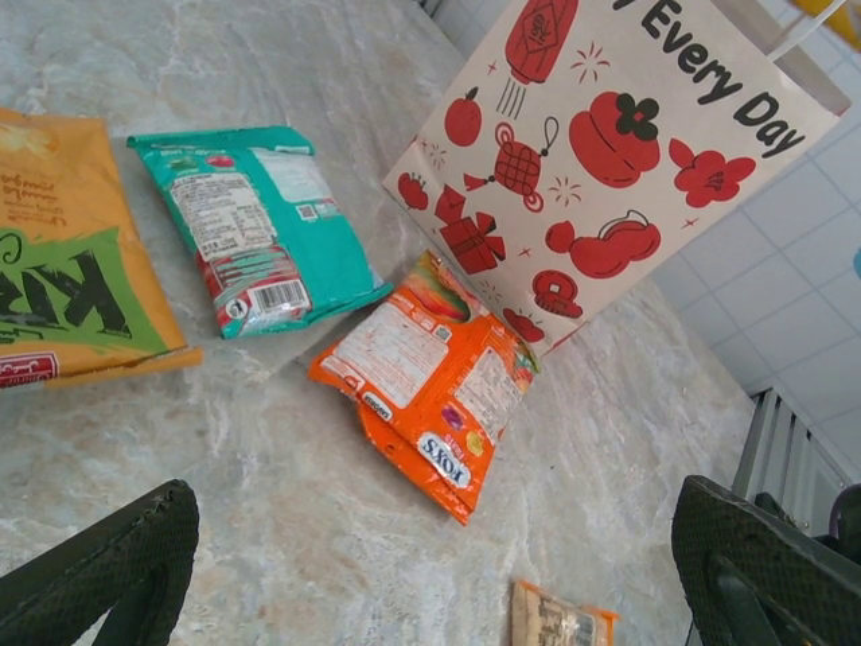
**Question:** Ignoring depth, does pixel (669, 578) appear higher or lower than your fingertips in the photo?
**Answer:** lower

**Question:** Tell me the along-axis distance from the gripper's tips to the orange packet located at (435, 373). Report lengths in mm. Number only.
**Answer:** 226

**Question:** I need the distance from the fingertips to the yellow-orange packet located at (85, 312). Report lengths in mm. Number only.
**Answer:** 237

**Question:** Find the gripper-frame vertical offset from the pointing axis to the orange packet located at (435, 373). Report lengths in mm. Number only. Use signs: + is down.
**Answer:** 116

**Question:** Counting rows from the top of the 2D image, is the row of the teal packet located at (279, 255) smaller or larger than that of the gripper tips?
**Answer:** smaller

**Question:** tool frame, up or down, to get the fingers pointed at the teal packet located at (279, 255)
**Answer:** down

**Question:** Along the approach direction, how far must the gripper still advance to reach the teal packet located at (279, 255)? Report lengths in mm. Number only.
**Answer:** 240

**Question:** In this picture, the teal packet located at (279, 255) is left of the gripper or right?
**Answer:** left

